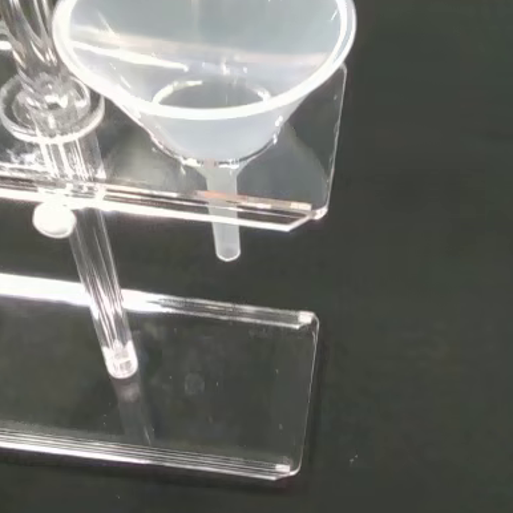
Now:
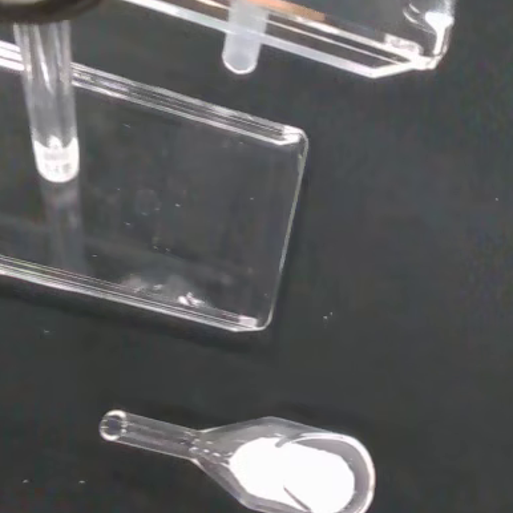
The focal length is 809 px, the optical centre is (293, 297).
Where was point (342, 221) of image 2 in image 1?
[355, 378]
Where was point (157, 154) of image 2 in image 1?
[199, 348]
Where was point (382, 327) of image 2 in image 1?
[400, 461]
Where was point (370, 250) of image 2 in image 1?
[381, 399]
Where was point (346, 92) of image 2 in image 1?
[347, 280]
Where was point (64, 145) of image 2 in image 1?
[123, 345]
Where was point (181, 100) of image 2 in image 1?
[215, 305]
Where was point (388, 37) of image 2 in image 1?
[293, 204]
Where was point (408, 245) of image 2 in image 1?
[414, 391]
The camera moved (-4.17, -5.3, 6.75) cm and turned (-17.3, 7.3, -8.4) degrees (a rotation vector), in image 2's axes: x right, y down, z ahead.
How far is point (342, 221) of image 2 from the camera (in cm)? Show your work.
Same point in image 1: (355, 378)
Lens distortion: small
Corrected for the turn = (355, 378) rotated by (17.3, -7.3, 8.4) degrees = (257, 132)
Shift in y = 132 - 221 = -89 px
Pixels from centre = 132 - 297 = -165 px
Depth = (focal length * move down - pixels from centre * move ahead) / shift = (809 * (-5.3) - (-165) * 6.75) / (-89) = (-4287.7 - (-1113.75)) / (-89) = -3173.95 / (-89) = 35.7 cm
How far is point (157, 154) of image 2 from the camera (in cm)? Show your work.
Same point in image 1: (199, 348)
Lens distortion: small
Corrected for the turn = (199, 348) rotated by (17.3, -7.3, 8.4) degrees = (99, 75)
Shift in y = 75 - 154 = -79 px
Pixels from centre = 75 - 297 = -222 px
Depth = (focal length * move down - pixels from centre * move ahead) / shift = (809 * (-5.3) - (-222) * 6.75) / (-79) = (-4287.7 - (-1498.5)) / (-79) = -2789.2 / (-79) = 35.3 cm
